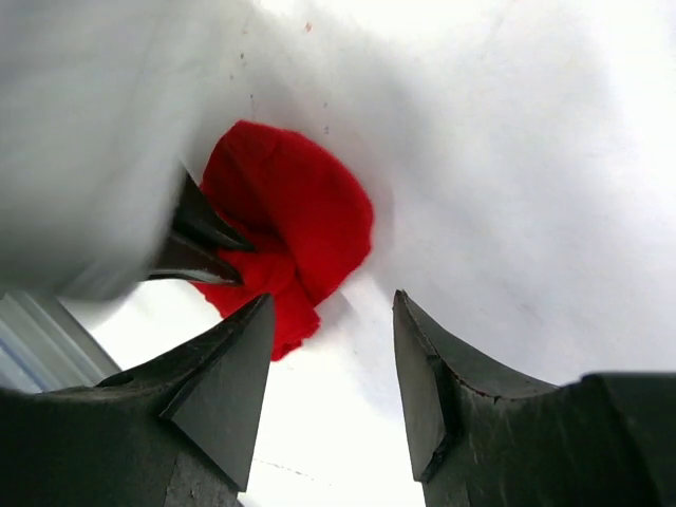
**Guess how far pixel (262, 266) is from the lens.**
About 18.2 centimetres.

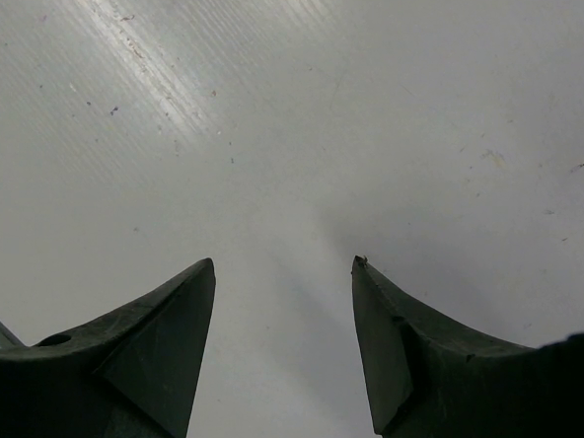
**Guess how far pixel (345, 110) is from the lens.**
About 21.9 centimetres.

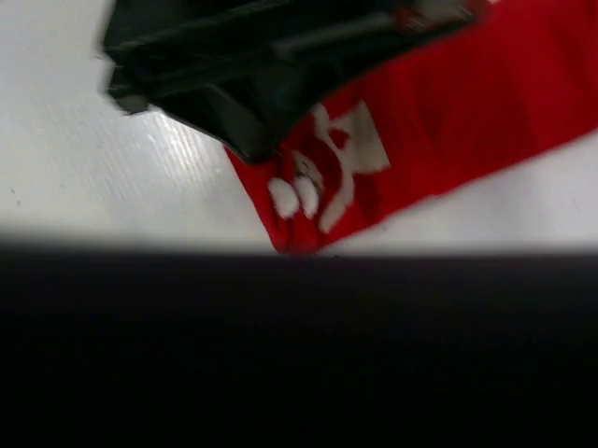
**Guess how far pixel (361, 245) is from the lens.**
About 20.5 centimetres.

